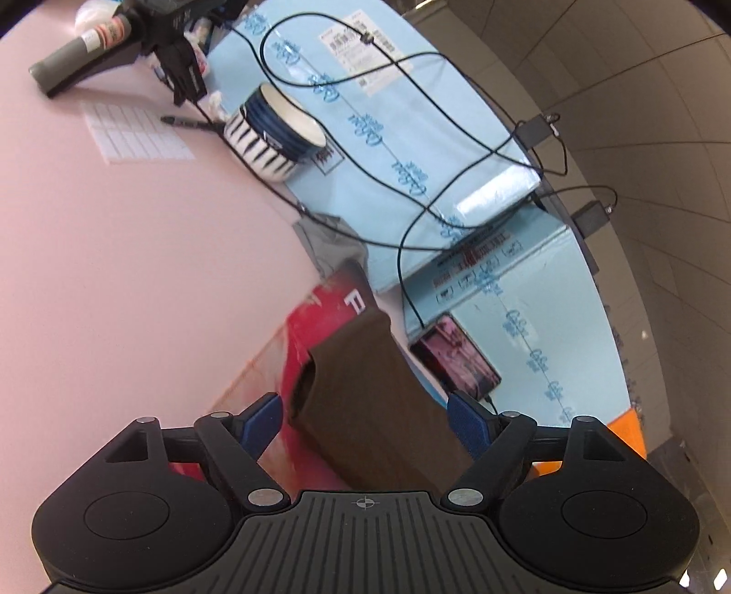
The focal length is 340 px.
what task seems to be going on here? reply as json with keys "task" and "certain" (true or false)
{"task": "gripper near a brown item, maybe about to pick it up", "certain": false}
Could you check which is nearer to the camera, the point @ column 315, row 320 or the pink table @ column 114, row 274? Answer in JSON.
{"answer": "pink table"}
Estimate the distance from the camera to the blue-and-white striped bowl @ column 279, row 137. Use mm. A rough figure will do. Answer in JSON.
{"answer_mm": 314}
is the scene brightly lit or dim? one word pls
bright
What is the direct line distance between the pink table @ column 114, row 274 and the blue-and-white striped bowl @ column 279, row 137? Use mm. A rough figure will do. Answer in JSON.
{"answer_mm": 238}
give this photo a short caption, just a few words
gripper facing a cluttered tabletop
